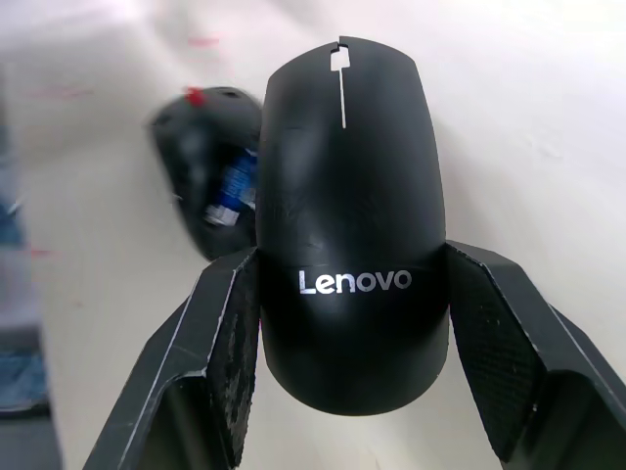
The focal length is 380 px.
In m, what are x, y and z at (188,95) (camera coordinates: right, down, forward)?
(-0.065, -0.071, 0.198)

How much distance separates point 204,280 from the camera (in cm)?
7.3

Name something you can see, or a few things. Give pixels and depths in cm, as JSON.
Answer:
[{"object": "cover", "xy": [347, 214], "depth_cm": 8.9}]

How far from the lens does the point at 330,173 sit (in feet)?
0.305

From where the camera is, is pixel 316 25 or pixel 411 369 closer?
pixel 411 369

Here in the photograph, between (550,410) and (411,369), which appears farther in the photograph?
(411,369)

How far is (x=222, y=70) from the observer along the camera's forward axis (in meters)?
0.243

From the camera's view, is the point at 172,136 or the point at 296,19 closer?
the point at 172,136

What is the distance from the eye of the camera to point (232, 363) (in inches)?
2.56

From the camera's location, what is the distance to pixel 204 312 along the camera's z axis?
6.4 cm

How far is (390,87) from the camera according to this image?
4.17 inches

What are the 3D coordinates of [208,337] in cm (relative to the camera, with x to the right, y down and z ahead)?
(-1.6, 1.6, 6.0)

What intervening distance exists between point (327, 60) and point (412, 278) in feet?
0.216

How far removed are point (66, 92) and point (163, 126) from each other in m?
0.098

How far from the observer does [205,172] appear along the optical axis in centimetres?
17.1

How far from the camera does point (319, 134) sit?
97 mm

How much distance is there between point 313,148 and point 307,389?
58 millimetres
